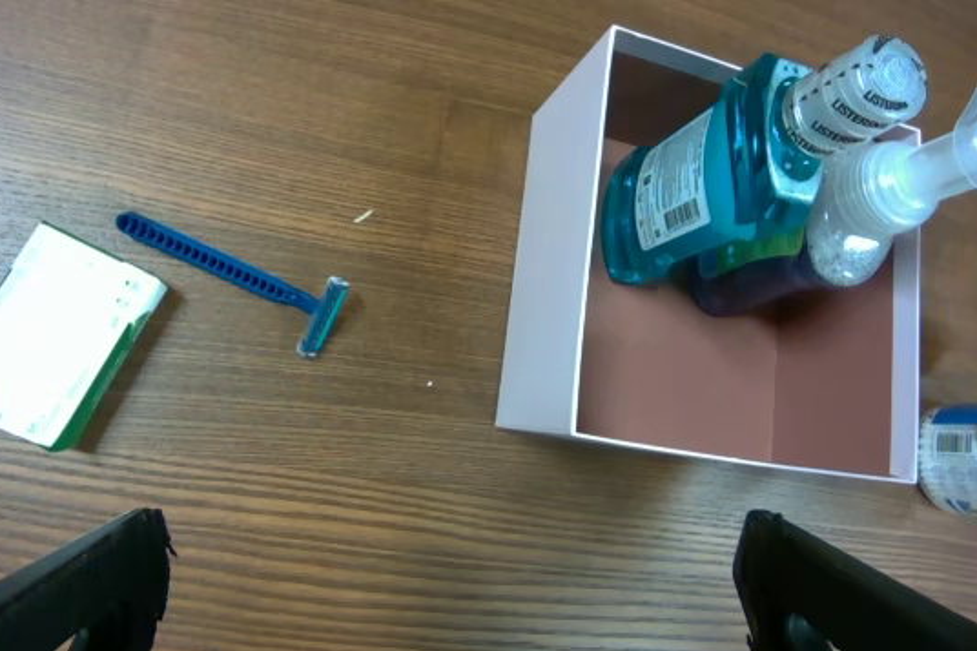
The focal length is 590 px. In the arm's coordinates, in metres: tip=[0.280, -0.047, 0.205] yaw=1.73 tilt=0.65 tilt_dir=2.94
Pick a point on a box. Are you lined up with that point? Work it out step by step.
Box: at (30, 371)
Where the gripper would land, going straight down: (340, 454)
Offset right in the image ≈ -0.135 m
Offset up in the image ≈ 0.037 m
Image right, in the arm's axes = (cos(yaw), sin(yaw)) = (cos(1.73), sin(1.73)) = (-0.159, 0.987)
Image up, in the arm's axes = (-sin(yaw), cos(yaw)) = (-0.987, -0.159)
Move = offset right · image right + offset up · image up = -0.135 · (-0.159, 0.987) + 0.037 · (-0.987, -0.159) = (-0.015, -0.139) m
Target = tip + move = (0.280, -0.047) + (-0.015, -0.139) = (0.265, -0.186) m
Length of the move = √((-0.015)² + (-0.139)²) = 0.140 m
Lined up (within 0.02 m)? 0.140 ≥ 0.02, so no
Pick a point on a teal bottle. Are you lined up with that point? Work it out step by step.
Teal bottle: at (715, 188)
Where the gripper would land, going straight down: (340, 454)
Offset right in the image ≈ 0.150 m
Offset up in the image ≈ 0.120 m
Image right, in the arm's axes = (cos(yaw), sin(yaw)) = (cos(1.73), sin(1.73)) = (-0.159, 0.987)
Image up, in the arm's axes = (-sin(yaw), cos(yaw)) = (-0.987, -0.159)
Move = offset right · image right + offset up · image up = 0.150 · (-0.159, 0.987) + 0.120 · (-0.987, -0.159) = (-0.142, 0.129) m
Target = tip + move = (0.280, -0.047) + (-0.142, 0.129) = (0.138, 0.082) m
Length of the move = √((-0.142)² + 0.129²) = 0.192 m
Lined up (within 0.02 m)? 0.192 ≥ 0.02, so no
